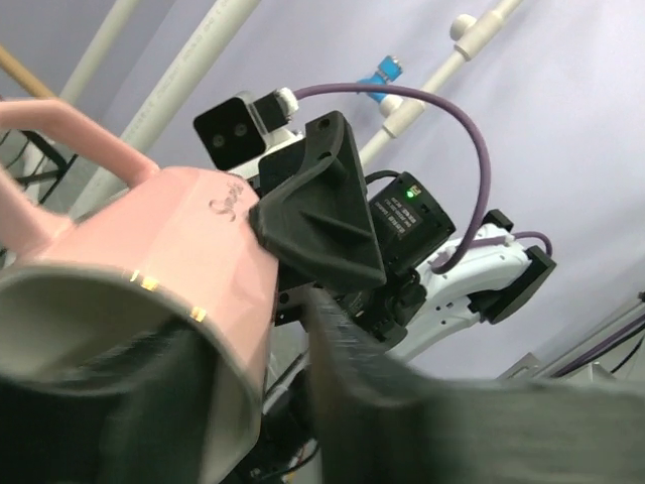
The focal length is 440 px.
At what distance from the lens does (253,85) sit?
2.851 feet

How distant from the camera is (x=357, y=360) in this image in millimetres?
85

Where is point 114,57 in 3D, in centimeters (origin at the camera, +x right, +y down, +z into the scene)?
(-44.2, -39.1, 88.3)

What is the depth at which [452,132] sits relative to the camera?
785mm

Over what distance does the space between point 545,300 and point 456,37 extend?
45.7 cm

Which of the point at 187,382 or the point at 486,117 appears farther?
the point at 486,117

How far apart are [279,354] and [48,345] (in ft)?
2.349

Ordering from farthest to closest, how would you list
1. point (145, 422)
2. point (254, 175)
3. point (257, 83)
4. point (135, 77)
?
point (135, 77) > point (257, 83) > point (254, 175) > point (145, 422)

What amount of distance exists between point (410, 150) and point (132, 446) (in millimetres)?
793

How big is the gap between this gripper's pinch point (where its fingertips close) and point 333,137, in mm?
105

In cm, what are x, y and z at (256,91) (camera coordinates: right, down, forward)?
(-13.4, -30.3, 86.8)

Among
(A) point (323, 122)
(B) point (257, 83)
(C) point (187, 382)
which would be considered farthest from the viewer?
(B) point (257, 83)

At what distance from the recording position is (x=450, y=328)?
546mm

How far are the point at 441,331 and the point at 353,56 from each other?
0.534m

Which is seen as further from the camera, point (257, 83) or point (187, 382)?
point (257, 83)

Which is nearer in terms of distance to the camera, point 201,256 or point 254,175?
point 201,256

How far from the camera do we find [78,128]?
12.9 centimetres

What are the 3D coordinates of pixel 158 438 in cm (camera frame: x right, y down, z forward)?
(-2.8, 3.3, 7.1)

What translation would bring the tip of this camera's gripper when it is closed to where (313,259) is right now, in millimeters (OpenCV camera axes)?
(16, -12, 14)

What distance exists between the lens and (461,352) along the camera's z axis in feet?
2.691

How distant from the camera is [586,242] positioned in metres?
0.748

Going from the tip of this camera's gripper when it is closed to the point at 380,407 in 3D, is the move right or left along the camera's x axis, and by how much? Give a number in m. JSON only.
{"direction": "right", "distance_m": 0.026}

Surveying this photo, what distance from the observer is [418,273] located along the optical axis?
0.365 m

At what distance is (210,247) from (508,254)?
0.416m

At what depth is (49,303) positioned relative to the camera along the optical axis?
107 millimetres

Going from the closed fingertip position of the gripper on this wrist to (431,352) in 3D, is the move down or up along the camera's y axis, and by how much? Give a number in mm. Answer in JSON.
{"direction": "down", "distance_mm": 189}

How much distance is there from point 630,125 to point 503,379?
0.461 meters
